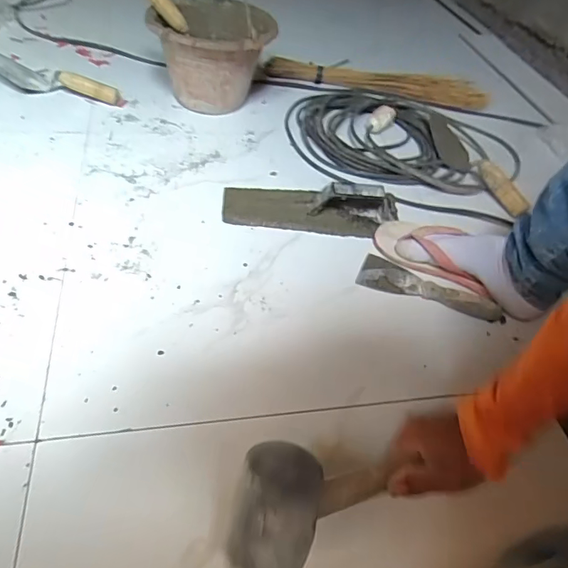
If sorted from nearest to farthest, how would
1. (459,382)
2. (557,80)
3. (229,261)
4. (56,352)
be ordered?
(56,352)
(459,382)
(229,261)
(557,80)

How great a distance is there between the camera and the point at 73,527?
410mm

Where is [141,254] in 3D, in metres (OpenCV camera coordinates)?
(-0.212, -0.045, 0.658)

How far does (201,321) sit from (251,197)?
28.0cm

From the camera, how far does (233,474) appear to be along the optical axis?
1.552ft

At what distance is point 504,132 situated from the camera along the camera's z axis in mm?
1104

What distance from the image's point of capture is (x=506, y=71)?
4.794 ft

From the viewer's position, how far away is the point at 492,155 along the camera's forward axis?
1.093 meters

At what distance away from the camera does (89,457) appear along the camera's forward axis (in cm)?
45.3

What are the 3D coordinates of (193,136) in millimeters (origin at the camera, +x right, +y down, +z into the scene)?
(-184, -297, 894)

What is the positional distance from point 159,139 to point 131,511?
0.678m

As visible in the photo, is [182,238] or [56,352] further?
[182,238]

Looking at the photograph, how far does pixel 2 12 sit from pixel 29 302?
3.439ft

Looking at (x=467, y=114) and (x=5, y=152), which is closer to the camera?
(x=5, y=152)

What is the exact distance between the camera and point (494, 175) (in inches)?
34.56

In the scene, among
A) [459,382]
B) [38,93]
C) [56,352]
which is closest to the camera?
[56,352]

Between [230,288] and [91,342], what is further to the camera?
[230,288]

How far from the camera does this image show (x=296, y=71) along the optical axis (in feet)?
3.655

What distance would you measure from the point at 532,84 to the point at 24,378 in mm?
1563

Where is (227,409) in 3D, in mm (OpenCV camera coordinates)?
(-66, 144, 516)

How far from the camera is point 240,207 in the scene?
0.750 meters

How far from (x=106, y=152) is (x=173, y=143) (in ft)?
0.418

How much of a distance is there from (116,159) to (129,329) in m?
0.397
